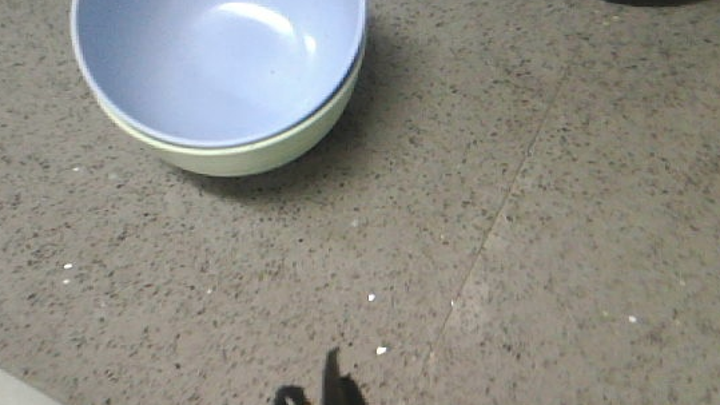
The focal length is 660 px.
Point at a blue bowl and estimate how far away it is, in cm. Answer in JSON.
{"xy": [219, 43], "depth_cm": 35.0}
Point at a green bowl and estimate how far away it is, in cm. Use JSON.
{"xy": [253, 153], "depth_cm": 28.7}
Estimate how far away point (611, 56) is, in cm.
35.6
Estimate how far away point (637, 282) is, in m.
0.30
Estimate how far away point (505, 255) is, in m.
0.31
